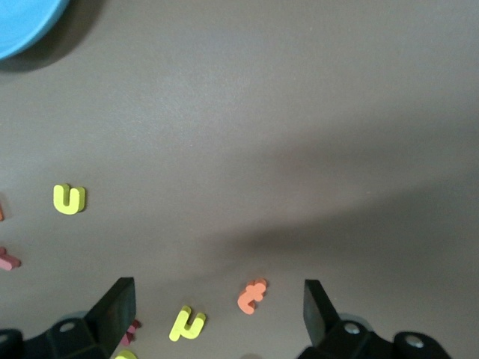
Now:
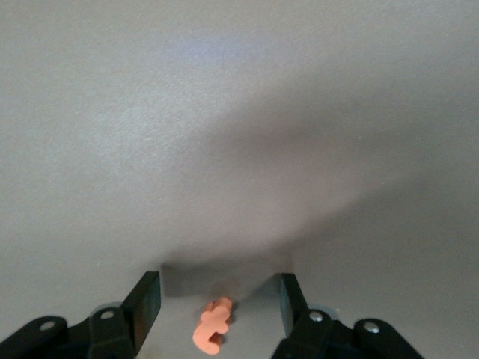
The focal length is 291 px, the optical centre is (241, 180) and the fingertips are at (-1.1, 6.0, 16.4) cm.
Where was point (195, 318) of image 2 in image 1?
[240, 288]
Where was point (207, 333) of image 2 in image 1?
[248, 299]
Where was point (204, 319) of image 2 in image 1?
[248, 290]
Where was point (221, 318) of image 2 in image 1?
[259, 291]
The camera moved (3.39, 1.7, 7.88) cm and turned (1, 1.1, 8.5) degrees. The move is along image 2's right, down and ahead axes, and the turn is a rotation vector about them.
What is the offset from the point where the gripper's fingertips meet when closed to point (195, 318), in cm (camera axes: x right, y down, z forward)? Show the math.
In image 1: (240, 288)
Lens distortion: small
With the camera's turn undone = (240, 288) rotated by (-1, -1.1, -8.5) degrees = (251, 293)
Disparity in x = 251 − 195 = 56 px
Pixels from centre = 251 − 241 = 10 px
Depth = (focal length × move right − pixels from centre × move ahead) ÷ disparity = (291 × 3.39 − 10 × 7.88) ÷ 56 = (986.49 − 78.8) ÷ 56 = 907.69 ÷ 56 = 16.2 cm
Right of the camera = (x − centre x) × depth ÷ focal length = (195 − 241) × 16.2 ÷ 291 = -2.6 cm
Down from the camera = (y − centre y) × depth ÷ focal length = (318 − 180) × 16.2 ÷ 291 = 7.7 cm
From the fingertips = (right, down, depth) − fingertips = (-2.6, 7.7, 16.2) − (-1.1, 6.0, 16.4) = (-1.5, 1.7, -0.2) cm
Would the fingertips close on that exact spot? maybe
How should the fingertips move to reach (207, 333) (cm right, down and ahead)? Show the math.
In image 1: (248, 299)
Lens distortion: small
With the camera's turn undone = (248, 299) rotated by (-1, -1.1, -8.5) degrees = (260, 303)
Disparity in x = 260 − 207 = 53 px
Pixels from centre = 260 − 241 = 19 px
Depth = (focal length × move right − pixels from centre × move ahead) ÷ disparity = (291 × 3.39 − 19 × 7.88) ÷ 53 = (986.49 − 149.72) ÷ 53 = 836.77 ÷ 53 = 15.8 cm
Right of the camera = (x − centre x) × depth ÷ focal length = (207 − 241) × 15.8 ÷ 291 = -1.8 cm
Down from the camera = (y − centre y) × depth ÷ focal length = (333 − 180) × 15.8 ÷ 291 = 8.3 cm
From the fingertips = (right, down, depth) − fingertips = (-1.8, 8.3, 15.8) − (-1.1, 6.0, 16.4) = (-0.7, 2.3, -0.6) cm
Would the fingertips close on that exact spot? no
